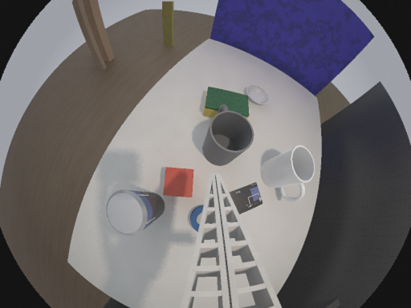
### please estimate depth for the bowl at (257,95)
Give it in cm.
Approximately 36.6 centimetres.

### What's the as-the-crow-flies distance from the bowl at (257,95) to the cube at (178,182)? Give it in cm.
My estimate is 33.8 centimetres.

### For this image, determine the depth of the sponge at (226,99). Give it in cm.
Estimated at 29.7 centimetres.

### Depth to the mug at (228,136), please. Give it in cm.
30.1 centimetres or so.

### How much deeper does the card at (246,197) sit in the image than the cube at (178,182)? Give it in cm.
Looks like 5.5 centimetres.

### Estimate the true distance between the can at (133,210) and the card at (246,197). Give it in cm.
22.9 centimetres or so.

